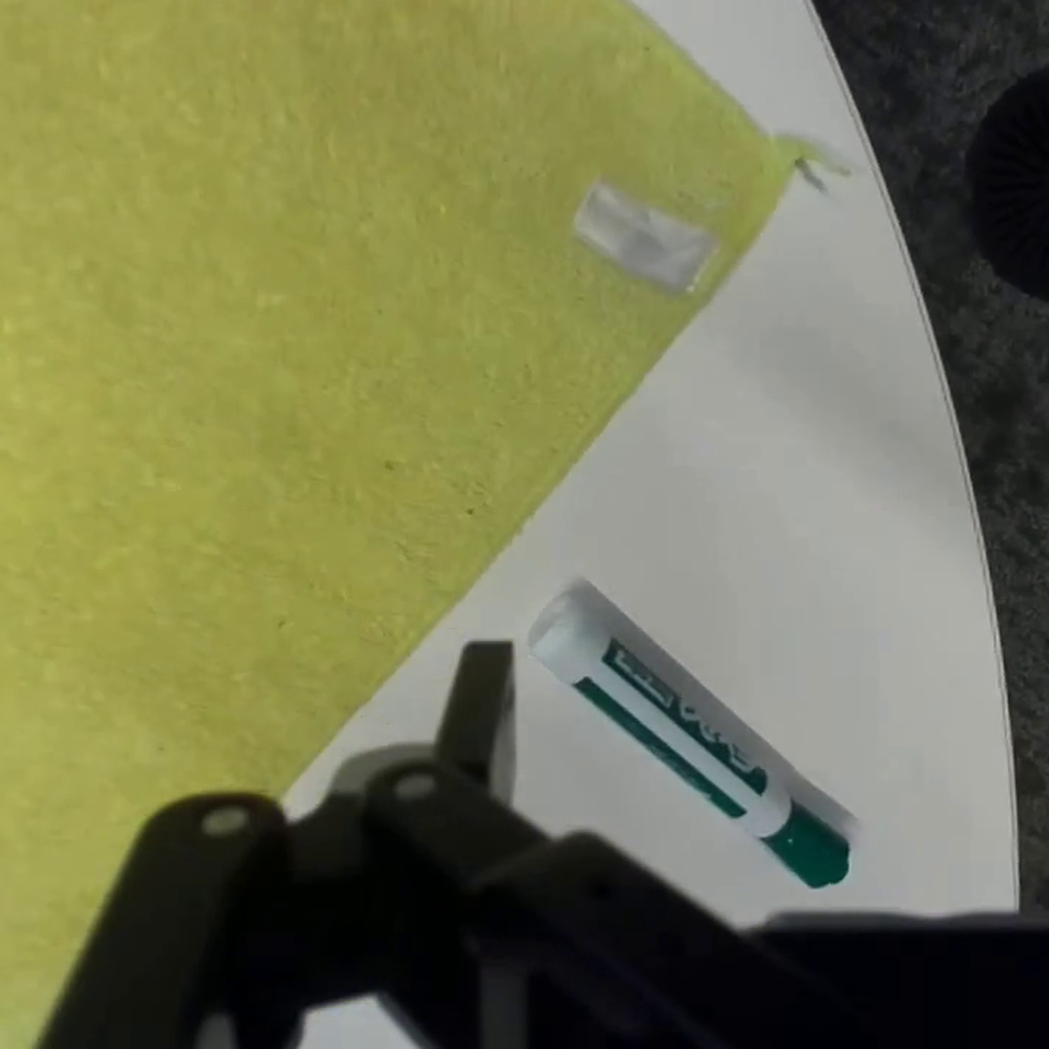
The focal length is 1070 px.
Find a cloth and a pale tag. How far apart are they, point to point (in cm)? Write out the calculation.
Cloth: at (102, 437), depth ≈ 28.1 cm
Pale tag: at (643, 236), depth ≈ 28.7 cm
Difference in the image plane ≈ 15.2 cm
Depth difference = 28.7 − 28.1 = 0.6 cm
Total distance = √(difference in the image plane² + depth difference²) = √(15.2² + 0.6²) = 15.2 cm
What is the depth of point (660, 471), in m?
0.30
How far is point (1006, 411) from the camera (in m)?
1.12
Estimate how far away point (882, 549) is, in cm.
31.4
